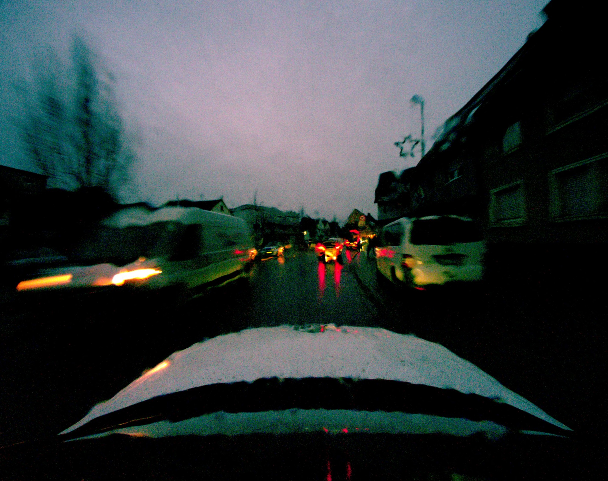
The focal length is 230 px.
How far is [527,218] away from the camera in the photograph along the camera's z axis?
876 cm

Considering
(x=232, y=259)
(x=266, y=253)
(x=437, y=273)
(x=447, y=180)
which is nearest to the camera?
(x=437, y=273)

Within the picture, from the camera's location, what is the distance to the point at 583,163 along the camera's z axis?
6.77 metres

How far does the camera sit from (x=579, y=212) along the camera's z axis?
7.04m

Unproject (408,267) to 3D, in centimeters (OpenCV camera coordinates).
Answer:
(220, 62, 502)

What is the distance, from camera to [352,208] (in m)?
21.2

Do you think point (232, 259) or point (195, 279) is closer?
point (195, 279)

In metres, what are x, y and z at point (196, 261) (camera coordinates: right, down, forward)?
(-2.51, 0.49, 5.09)

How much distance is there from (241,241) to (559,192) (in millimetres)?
10920

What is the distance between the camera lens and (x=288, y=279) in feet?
29.6

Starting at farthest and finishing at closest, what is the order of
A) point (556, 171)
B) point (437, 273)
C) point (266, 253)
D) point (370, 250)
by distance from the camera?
point (266, 253) > point (370, 250) > point (556, 171) > point (437, 273)

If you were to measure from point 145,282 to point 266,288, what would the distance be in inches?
145

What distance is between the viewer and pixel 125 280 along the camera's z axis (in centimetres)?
396

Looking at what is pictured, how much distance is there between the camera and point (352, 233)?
70.0 feet

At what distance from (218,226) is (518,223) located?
37.0ft

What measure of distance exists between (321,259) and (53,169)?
46.9 ft

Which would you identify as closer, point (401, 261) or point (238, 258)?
point (401, 261)

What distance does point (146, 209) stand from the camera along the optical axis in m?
5.64

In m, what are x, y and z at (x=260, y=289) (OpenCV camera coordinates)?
(-1.52, 1.56, 7.14)

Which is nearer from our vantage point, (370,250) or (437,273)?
(437,273)

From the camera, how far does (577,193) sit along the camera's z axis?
7146mm

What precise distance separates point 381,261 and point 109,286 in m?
6.84

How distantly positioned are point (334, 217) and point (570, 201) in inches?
1577
